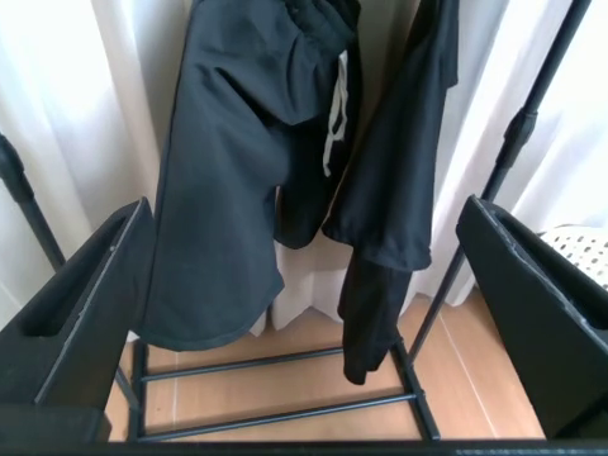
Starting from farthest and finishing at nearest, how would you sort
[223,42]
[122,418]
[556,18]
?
[122,418]
[556,18]
[223,42]

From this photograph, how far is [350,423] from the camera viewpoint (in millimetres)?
1109

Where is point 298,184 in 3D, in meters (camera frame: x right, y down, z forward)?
(-0.009, -0.061, 0.582)

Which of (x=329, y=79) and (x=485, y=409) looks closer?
(x=329, y=79)

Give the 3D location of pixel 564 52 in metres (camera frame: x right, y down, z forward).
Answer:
(0.277, -0.187, 0.458)

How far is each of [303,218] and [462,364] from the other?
86.3cm

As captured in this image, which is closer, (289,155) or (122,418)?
(289,155)

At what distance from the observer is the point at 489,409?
1.152 meters

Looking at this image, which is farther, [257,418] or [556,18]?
[257,418]

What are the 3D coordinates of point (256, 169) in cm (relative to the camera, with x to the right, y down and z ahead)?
(-5.2, -6.4, 44.6)

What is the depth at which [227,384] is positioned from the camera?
1167 mm

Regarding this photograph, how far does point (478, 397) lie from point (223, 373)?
71.7 centimetres

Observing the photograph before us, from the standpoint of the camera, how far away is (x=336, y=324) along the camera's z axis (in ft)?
4.330

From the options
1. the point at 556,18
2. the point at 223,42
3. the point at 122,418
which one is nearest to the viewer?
the point at 223,42

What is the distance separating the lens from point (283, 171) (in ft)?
1.647

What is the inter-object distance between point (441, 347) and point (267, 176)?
3.367 feet

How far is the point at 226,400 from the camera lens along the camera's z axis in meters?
1.133

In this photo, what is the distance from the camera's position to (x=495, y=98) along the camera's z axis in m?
0.762

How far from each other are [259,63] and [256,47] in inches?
0.56

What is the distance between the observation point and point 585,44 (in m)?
0.675

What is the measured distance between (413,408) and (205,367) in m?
0.591

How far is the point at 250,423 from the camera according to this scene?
3.584 feet

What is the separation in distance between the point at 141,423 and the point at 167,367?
164 mm
